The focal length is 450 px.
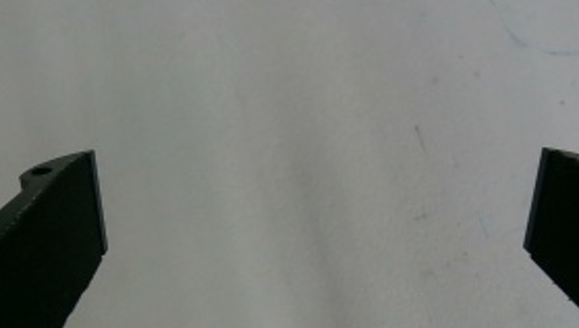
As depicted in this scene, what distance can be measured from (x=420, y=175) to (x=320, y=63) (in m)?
0.078

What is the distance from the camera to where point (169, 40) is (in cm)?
24.0

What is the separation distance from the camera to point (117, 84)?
23.9 cm

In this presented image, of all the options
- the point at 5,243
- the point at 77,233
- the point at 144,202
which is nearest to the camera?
the point at 5,243

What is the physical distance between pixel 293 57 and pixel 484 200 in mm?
122

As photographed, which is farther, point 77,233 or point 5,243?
point 77,233

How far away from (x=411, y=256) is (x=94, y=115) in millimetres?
181

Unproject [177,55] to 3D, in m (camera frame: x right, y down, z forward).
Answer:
(-0.061, -0.059, 0.240)

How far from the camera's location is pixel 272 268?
23.1 centimetres

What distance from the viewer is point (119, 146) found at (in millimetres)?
236

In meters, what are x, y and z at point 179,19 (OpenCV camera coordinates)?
(-0.061, -0.080, 0.241)

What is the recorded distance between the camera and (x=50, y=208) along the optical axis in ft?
0.257

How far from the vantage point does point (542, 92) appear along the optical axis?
0.238 metres

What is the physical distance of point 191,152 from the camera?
0.236 m

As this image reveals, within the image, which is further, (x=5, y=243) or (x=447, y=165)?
(x=447, y=165)

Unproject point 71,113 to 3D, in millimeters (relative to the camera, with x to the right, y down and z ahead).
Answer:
(-119, -28, 237)

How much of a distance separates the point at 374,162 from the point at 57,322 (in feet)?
0.588

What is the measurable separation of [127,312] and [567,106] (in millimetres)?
248

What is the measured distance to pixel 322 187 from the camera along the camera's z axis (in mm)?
234

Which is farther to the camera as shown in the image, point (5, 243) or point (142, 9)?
point (142, 9)

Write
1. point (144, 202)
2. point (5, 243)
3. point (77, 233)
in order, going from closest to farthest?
point (5, 243) < point (77, 233) < point (144, 202)

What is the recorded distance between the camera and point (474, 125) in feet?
0.776

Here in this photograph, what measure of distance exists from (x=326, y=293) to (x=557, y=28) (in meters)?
0.184
